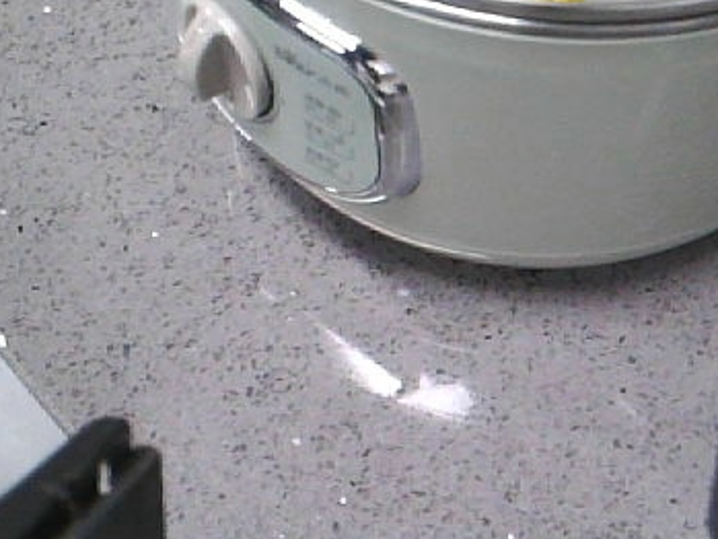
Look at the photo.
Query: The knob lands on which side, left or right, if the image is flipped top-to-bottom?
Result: left
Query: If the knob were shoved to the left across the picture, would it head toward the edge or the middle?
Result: the edge
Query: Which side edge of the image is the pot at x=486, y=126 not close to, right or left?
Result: left
